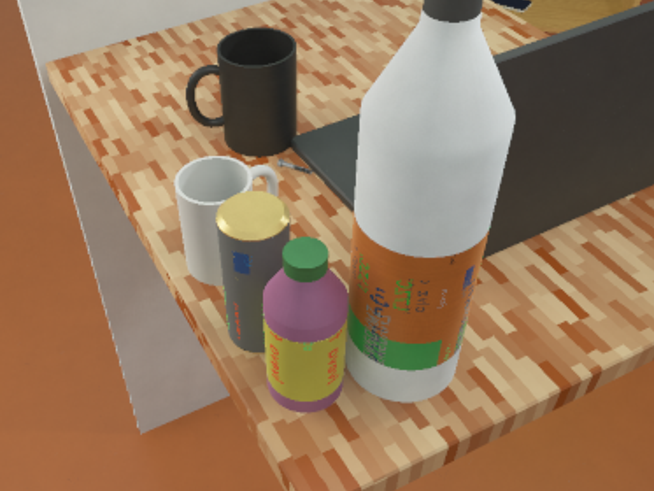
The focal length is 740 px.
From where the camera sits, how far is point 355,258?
0.513 m

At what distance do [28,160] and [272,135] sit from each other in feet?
5.513

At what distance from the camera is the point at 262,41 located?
787 mm

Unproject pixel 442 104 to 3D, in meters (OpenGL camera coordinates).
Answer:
(0.061, 0.075, -0.408)

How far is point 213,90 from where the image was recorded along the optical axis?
2.920 ft

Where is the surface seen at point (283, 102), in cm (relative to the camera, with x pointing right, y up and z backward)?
(-4.5, 14.6, -76.1)

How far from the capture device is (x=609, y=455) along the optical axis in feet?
5.088

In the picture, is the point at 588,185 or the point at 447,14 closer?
the point at 447,14

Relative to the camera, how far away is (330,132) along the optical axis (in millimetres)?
809

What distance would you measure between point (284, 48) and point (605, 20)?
1.112 ft

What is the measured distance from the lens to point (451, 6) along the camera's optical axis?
387mm

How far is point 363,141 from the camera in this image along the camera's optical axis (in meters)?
0.445

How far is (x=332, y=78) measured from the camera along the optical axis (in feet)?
2.988

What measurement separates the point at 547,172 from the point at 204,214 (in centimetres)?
28.5

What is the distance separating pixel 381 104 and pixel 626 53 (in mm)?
247
